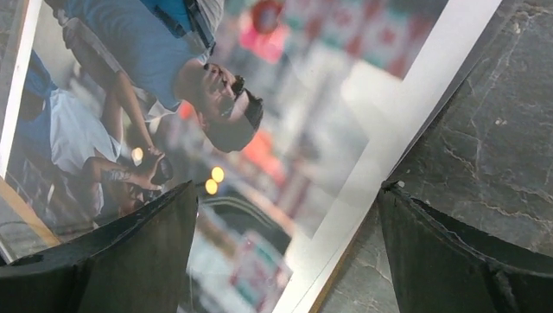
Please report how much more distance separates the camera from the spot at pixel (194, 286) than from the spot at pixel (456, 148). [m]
Looks like 0.082 m.
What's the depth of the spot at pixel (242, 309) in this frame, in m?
The depth is 0.209 m.
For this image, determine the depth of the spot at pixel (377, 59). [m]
Estimated at 0.152 m.
